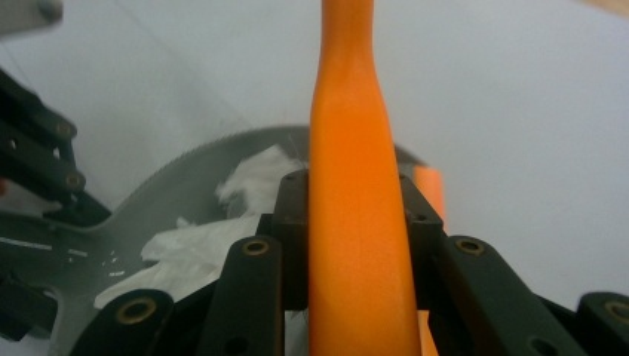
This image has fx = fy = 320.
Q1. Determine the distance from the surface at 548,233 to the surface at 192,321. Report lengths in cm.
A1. 18.1 cm

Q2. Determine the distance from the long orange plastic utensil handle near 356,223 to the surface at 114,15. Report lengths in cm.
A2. 30.7 cm

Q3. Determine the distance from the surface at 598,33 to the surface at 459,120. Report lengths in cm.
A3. 16.2 cm

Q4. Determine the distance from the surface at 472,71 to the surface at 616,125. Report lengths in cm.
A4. 9.5 cm

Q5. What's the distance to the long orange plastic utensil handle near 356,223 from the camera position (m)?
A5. 0.075 m

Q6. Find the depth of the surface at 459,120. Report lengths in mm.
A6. 210 mm

